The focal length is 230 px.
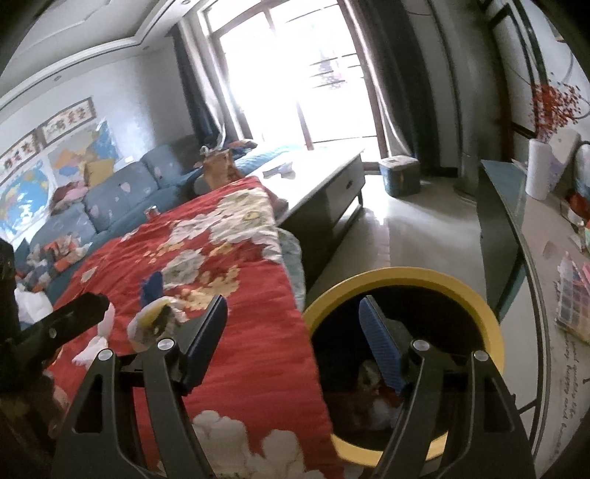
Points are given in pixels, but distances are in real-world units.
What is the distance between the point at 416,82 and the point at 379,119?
0.599 metres

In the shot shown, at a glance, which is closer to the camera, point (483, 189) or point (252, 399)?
point (252, 399)

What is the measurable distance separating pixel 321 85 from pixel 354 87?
13.96 inches

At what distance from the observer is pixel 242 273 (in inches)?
11.89

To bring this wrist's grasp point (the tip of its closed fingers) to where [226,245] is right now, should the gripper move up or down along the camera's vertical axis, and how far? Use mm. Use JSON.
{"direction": "up", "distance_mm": 31}

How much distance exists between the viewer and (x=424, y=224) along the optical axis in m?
1.192

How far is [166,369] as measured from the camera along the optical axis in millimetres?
59

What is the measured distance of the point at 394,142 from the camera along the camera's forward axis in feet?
5.223

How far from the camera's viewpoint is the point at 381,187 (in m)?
1.736

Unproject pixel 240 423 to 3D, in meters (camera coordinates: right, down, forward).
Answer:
(-0.042, 0.141, 0.131)

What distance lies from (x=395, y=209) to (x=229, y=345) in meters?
1.451

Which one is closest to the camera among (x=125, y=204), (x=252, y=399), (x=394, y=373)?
(x=394, y=373)

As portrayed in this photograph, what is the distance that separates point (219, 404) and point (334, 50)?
2482 millimetres

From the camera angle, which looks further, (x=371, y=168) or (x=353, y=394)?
(x=371, y=168)

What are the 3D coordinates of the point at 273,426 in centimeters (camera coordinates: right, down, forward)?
(-1.5, 14.0, 12.9)

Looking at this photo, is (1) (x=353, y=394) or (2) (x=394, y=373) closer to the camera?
(2) (x=394, y=373)

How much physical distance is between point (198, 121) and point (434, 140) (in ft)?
8.292

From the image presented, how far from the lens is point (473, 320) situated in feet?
0.693

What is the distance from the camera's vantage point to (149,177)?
2.288m

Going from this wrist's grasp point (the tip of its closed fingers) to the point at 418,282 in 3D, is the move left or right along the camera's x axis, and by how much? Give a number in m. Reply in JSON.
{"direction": "right", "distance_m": 0.180}

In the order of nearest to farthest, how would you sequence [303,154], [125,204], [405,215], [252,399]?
[252,399]
[405,215]
[303,154]
[125,204]

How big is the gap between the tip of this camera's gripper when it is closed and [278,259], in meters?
0.200

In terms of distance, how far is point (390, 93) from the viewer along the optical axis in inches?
50.94

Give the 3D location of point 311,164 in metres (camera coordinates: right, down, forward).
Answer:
(0.105, -0.465, 1.285)

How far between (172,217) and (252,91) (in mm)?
2325

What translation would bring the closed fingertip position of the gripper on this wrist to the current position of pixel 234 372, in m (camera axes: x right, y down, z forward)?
(-0.055, 0.082, 0.048)

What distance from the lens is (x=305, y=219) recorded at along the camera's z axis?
90.0cm
